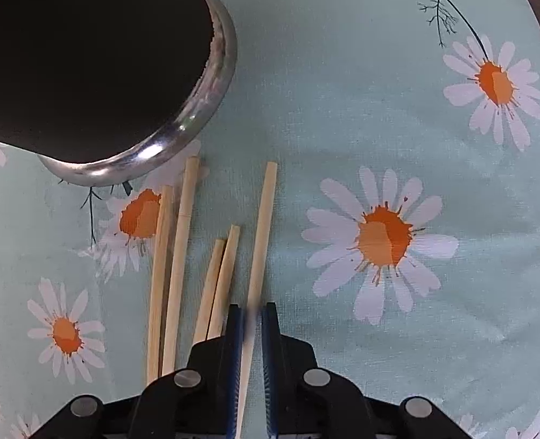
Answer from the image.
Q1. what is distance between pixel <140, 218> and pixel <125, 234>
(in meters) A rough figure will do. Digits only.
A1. 0.01

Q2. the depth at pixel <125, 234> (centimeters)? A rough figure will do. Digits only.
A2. 13

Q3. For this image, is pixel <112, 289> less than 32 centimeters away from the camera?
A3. yes

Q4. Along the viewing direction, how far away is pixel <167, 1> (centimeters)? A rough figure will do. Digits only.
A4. 8

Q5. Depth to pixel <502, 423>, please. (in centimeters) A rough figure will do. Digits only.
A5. 11

